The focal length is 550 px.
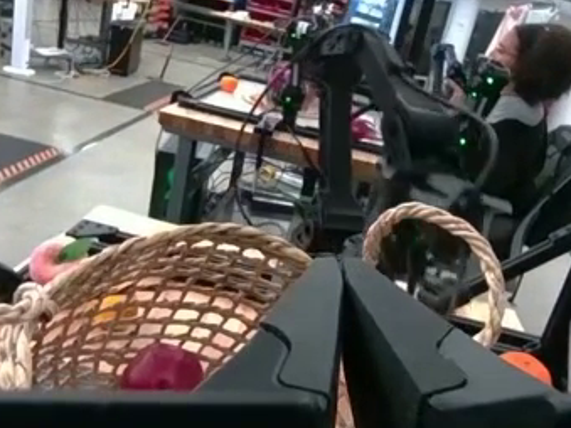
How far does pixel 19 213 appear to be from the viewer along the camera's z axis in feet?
9.197

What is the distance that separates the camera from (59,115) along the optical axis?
4402 millimetres

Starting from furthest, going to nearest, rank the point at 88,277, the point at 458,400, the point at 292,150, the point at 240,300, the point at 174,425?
the point at 292,150 → the point at 240,300 → the point at 88,277 → the point at 458,400 → the point at 174,425

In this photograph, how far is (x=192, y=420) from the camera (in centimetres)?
3.6

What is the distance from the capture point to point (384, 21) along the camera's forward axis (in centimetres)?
327.4

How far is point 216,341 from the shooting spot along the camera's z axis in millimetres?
552

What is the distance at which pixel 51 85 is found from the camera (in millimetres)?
5133

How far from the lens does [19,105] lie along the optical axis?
439.7cm

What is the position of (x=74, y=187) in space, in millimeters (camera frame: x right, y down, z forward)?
(-1234, -156, 3220)

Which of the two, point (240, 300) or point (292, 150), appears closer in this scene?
point (240, 300)

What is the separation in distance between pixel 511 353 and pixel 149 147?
369.3 cm

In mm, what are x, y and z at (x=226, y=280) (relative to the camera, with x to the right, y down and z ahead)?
(-52, 59, 489)

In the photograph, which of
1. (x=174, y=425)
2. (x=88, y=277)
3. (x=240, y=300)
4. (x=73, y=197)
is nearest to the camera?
(x=174, y=425)

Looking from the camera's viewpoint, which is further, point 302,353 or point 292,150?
point 292,150

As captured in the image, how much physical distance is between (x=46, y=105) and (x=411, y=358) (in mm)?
5007

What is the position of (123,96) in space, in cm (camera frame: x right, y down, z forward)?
(-153.1, -111.3, 515.6)

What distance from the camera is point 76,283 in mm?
371

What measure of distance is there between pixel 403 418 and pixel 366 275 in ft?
0.104

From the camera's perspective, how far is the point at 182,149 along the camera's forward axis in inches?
79.47

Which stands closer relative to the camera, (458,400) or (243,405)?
(243,405)

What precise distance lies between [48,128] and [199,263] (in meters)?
4.008

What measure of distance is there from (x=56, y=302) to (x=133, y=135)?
4.149m

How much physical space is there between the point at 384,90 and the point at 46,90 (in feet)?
16.270
